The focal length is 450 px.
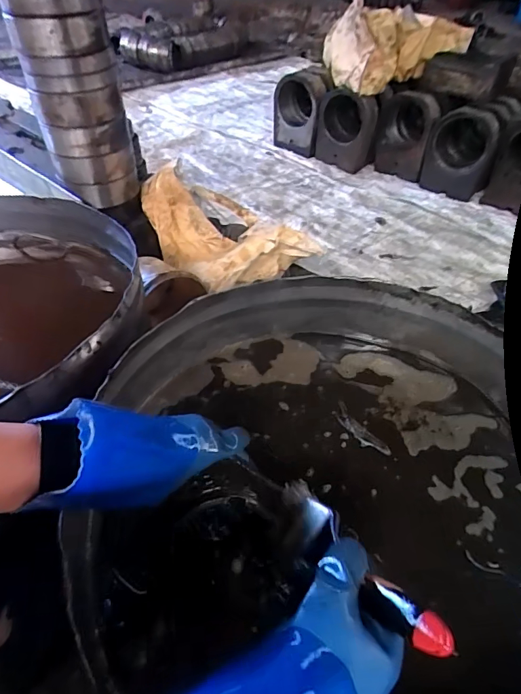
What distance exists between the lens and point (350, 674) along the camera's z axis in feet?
0.856

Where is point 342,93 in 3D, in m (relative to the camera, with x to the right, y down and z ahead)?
(0.257, -0.790, 1.398)

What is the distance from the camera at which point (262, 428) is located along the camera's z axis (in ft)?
1.833

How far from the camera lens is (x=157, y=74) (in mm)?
1903

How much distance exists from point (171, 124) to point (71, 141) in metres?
0.936

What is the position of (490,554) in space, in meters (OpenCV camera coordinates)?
(0.242, 0.218, 0.472)

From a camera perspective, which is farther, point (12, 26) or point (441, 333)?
point (12, 26)

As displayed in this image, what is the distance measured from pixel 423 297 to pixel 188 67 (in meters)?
1.895

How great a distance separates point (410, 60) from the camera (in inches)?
56.33

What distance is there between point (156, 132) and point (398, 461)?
158.5 cm

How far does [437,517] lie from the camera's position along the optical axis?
49.6cm

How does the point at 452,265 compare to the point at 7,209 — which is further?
the point at 452,265

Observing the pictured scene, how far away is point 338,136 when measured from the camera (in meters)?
1.512

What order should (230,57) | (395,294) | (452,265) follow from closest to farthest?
(395,294) < (452,265) < (230,57)

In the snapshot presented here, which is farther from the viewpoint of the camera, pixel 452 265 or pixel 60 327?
pixel 452 265

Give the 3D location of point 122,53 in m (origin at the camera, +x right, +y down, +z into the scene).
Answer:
(-0.624, -1.329, 2.026)

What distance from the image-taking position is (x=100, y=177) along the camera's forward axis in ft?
3.154

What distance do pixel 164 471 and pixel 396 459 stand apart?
1.042 ft

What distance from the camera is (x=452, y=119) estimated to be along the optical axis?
1.349 metres

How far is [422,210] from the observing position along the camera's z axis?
1407 mm

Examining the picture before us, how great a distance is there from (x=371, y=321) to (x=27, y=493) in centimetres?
49.5

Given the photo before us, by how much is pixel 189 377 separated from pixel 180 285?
420 millimetres

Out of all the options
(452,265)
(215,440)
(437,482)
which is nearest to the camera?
(215,440)
